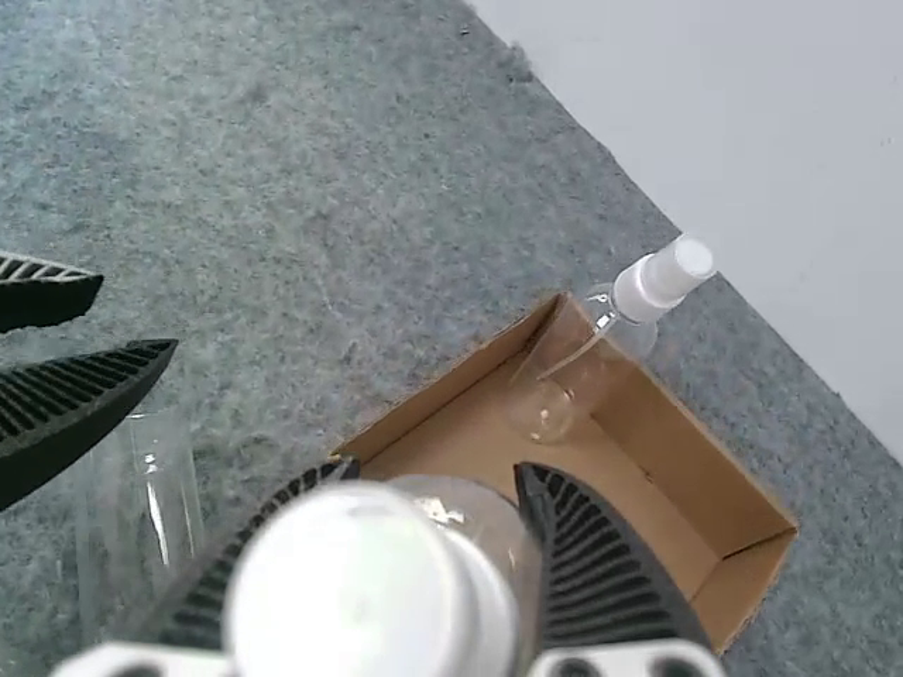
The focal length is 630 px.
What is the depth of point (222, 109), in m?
0.401
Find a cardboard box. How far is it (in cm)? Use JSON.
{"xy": [720, 535], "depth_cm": 33.1}
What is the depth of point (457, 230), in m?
0.409
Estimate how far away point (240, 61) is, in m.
0.428
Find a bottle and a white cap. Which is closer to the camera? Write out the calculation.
Bottle: pixel (572, 367), depth ≈ 30.4 cm
White cap: pixel (656, 282), depth ≈ 23.5 cm
Depths: 23.5 < 30.4
Closer: white cap
